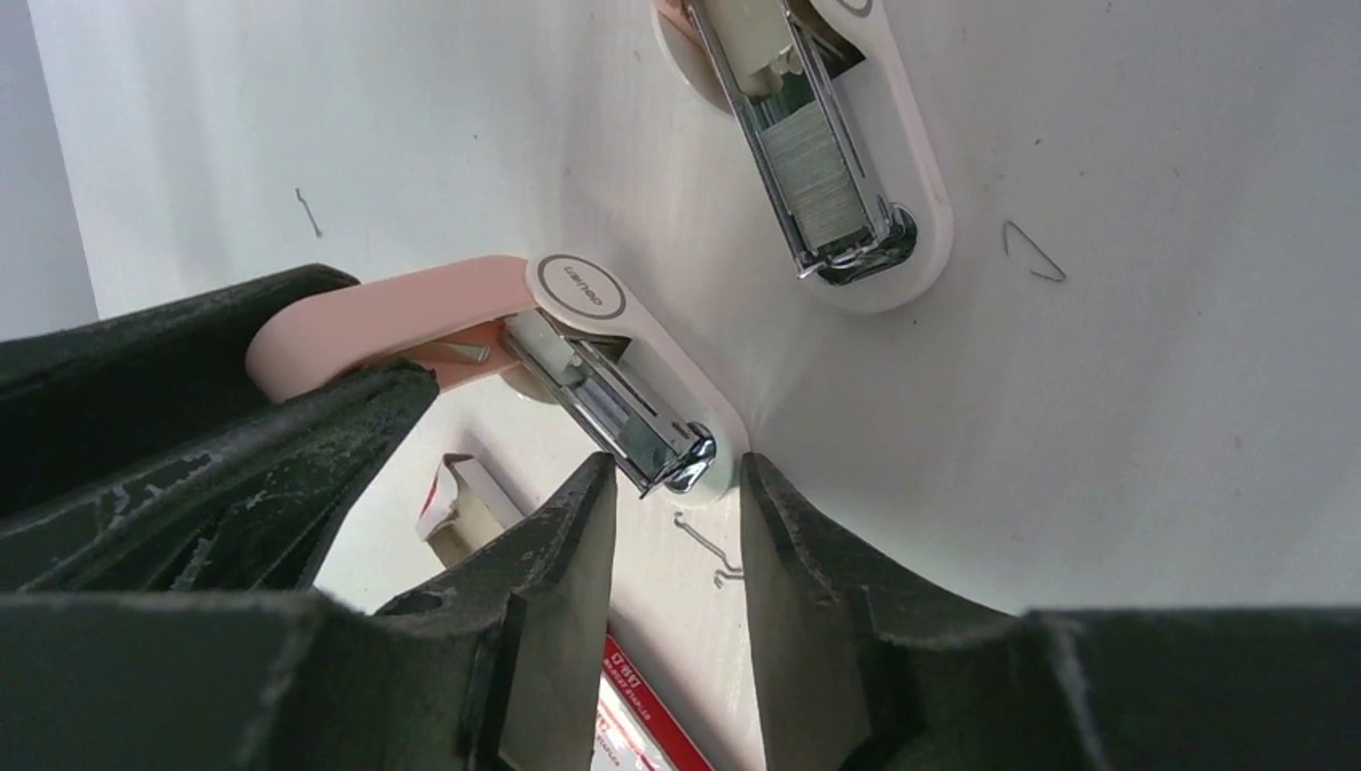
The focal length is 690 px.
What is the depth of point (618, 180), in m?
0.156
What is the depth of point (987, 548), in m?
0.122
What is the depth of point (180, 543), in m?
0.094
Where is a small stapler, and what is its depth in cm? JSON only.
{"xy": [479, 317], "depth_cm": 13.1}
